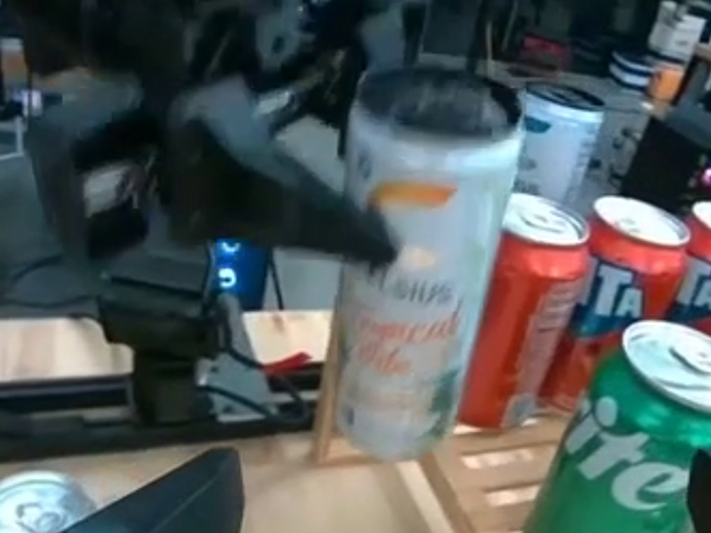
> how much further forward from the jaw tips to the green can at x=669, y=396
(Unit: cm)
Estimated 13.6 cm.
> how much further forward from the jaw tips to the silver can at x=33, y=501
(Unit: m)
About 0.210 m along the axis.
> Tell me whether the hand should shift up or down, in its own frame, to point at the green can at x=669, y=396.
It's down in the gripper's frame.
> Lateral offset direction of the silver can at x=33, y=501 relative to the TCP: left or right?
Left, as far as I can tell.
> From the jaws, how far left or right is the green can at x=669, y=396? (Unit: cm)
My estimate is 7.9 cm to the right.
